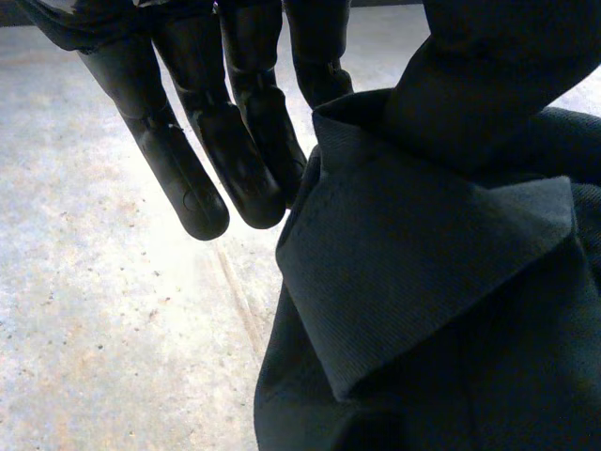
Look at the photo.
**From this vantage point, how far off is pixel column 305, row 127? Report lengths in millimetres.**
1072

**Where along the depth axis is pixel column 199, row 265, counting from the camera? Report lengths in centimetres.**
79.6

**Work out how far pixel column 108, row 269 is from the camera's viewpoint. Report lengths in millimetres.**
754

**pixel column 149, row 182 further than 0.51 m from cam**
yes

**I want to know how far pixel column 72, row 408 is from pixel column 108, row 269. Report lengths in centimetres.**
26.0

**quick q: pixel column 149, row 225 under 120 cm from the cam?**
yes

